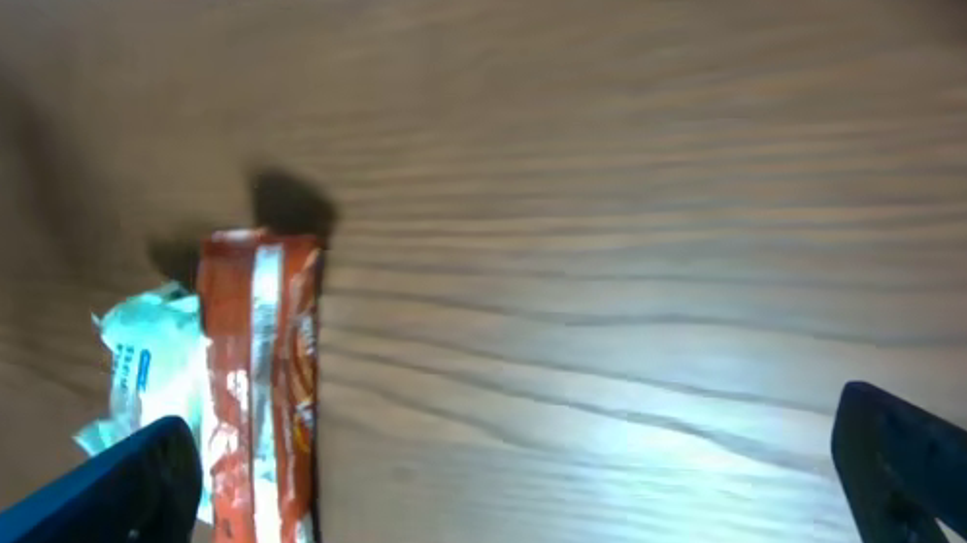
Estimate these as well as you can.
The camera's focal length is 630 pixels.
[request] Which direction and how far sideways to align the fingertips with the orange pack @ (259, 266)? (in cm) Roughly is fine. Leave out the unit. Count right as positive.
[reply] -9
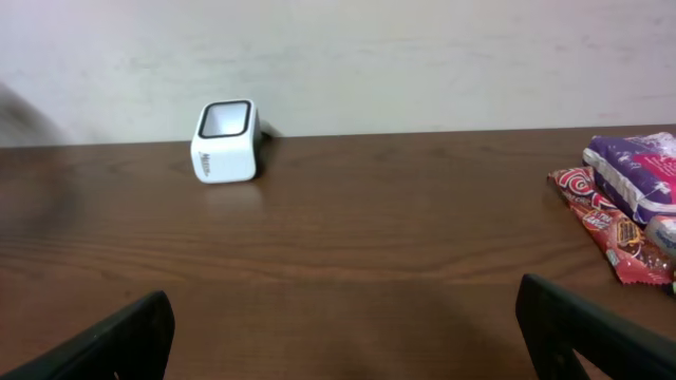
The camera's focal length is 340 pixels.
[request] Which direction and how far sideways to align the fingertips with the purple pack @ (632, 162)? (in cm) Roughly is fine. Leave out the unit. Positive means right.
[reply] +31
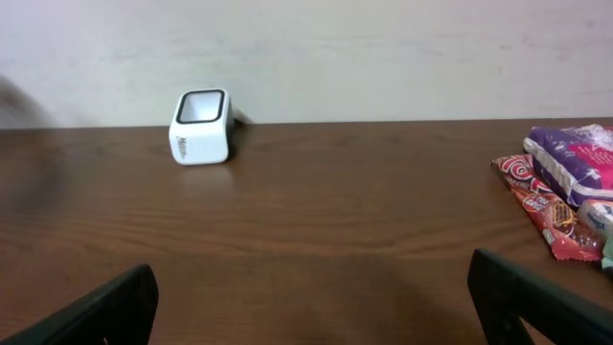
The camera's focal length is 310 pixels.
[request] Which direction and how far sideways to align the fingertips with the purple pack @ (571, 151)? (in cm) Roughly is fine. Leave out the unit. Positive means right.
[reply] +30
